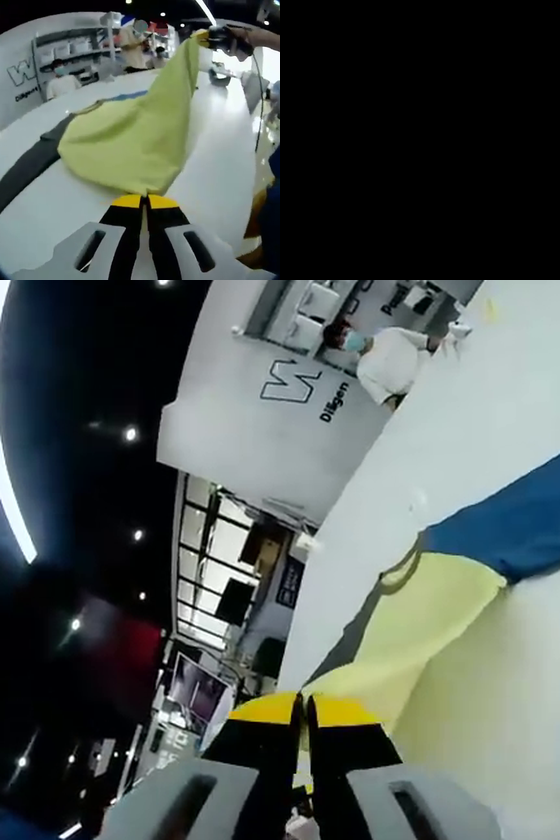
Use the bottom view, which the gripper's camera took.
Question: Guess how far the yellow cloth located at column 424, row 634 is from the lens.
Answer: 0.31m.

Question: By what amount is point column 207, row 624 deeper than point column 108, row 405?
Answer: 4.11m.

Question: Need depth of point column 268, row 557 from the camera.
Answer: 2.84m.

